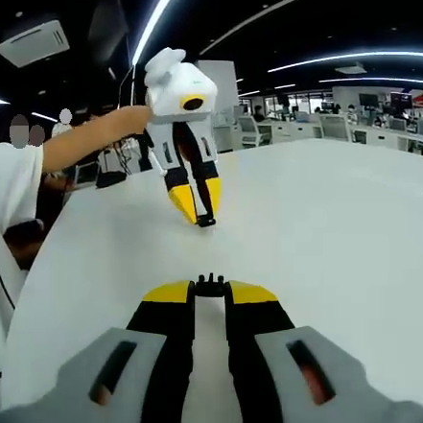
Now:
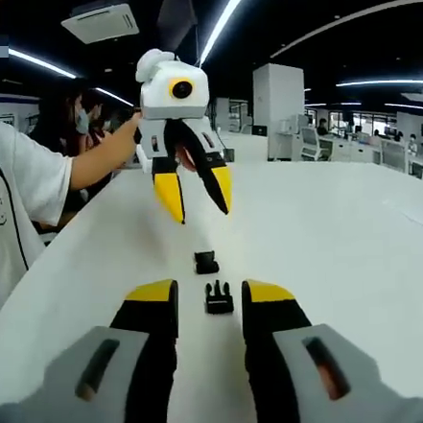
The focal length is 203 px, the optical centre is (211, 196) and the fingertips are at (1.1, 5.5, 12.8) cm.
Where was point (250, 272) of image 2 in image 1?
[233, 271]
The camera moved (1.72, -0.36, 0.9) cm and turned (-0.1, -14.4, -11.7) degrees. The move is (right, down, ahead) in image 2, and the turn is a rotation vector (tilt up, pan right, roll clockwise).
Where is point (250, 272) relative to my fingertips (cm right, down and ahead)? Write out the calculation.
Same point in image 1: (233, 271)
Lens distortion: too large to triangulate
Depth ≈ 17.5 cm
Right of the camera ≈ 3.6 cm
Down from the camera ≈ 7.0 cm
Offset = (right, down, depth) - fingertips = (3.6, 7.0, 17.5) - (1.1, 5.5, 12.8) = (2.5, 1.5, 4.7) cm
Between the fingers? no
